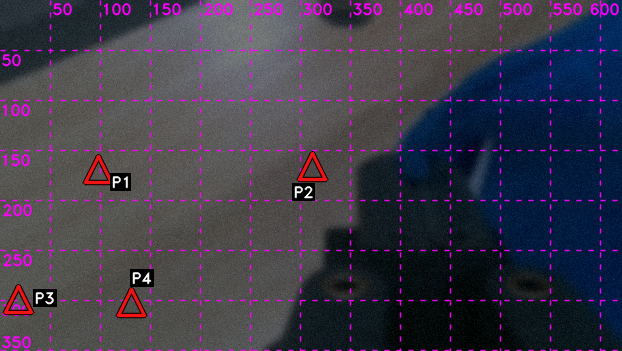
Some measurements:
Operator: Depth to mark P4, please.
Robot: 0.302 meters
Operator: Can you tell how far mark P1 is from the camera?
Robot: 0.357 meters
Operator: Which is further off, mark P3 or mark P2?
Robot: mark P2
